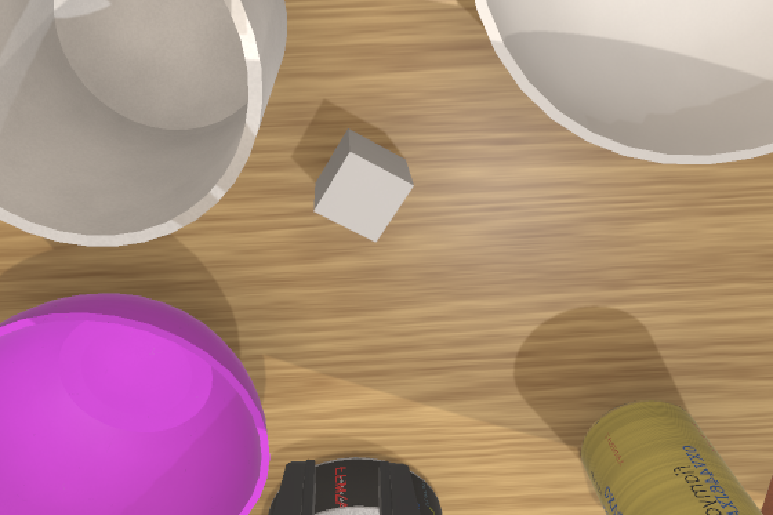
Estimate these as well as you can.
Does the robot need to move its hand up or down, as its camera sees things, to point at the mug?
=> up
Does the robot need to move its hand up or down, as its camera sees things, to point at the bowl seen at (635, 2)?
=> up
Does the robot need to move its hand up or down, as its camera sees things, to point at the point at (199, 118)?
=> up
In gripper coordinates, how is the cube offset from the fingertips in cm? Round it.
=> right by 0, then up by 1, then forward by 11
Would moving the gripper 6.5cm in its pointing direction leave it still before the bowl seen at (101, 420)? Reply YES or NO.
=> YES
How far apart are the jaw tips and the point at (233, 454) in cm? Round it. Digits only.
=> 16
